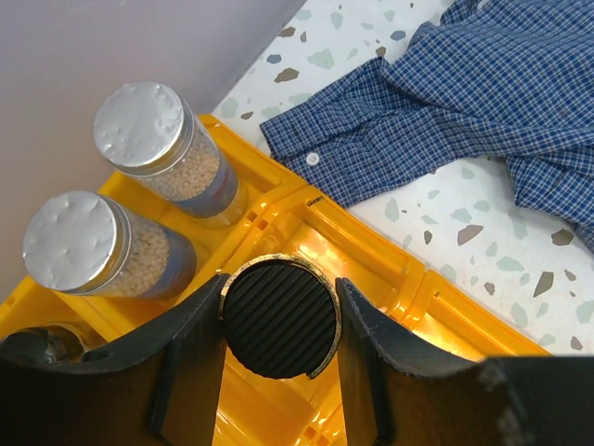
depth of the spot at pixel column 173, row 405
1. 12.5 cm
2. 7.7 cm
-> 2
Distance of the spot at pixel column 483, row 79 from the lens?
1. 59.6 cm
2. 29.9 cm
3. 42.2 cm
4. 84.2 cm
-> 2
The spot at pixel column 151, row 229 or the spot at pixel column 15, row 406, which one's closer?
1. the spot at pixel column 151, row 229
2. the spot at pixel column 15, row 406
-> 2
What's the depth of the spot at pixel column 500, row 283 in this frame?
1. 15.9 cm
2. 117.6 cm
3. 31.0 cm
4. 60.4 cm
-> 3
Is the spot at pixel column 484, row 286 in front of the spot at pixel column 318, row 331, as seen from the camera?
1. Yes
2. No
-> 2
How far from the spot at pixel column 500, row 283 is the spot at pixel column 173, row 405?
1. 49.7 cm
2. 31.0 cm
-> 2
